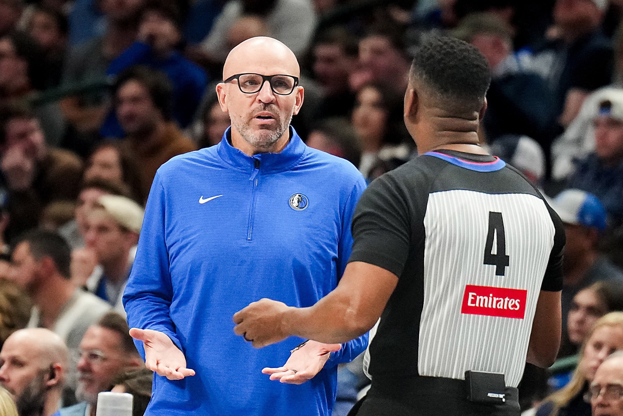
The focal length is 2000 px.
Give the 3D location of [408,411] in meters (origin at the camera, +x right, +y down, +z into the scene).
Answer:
(0.27, 0.57, 5.57)

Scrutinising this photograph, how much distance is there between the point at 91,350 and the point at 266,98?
403cm

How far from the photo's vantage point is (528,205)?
582cm

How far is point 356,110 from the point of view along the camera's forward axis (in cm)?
1634

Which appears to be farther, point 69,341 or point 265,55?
point 69,341

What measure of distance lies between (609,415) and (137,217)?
5.81 m

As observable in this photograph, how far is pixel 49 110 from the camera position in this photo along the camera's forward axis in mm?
19375

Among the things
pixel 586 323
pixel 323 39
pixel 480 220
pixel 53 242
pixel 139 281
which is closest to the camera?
pixel 480 220

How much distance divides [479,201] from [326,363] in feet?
3.41

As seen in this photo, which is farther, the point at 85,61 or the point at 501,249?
the point at 85,61

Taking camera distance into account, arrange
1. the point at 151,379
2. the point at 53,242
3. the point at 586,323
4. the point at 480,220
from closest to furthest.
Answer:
the point at 480,220
the point at 151,379
the point at 586,323
the point at 53,242

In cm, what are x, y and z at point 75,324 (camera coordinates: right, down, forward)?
(-149, 74, 1266)

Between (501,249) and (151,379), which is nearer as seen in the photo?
(501,249)

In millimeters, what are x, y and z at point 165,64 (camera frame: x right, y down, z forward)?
(-1349, -1322, 18469)

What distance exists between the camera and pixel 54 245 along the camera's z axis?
13.8 m

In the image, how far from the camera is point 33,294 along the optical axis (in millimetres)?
13586

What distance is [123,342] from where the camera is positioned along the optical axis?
10.5 m

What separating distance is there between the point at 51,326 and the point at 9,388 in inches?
106

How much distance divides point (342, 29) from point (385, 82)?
83.8 inches

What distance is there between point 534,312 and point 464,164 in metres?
0.56

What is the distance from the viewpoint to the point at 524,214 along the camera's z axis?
18.9 feet

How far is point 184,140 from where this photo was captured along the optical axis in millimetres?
16562

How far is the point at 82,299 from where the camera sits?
42.9ft
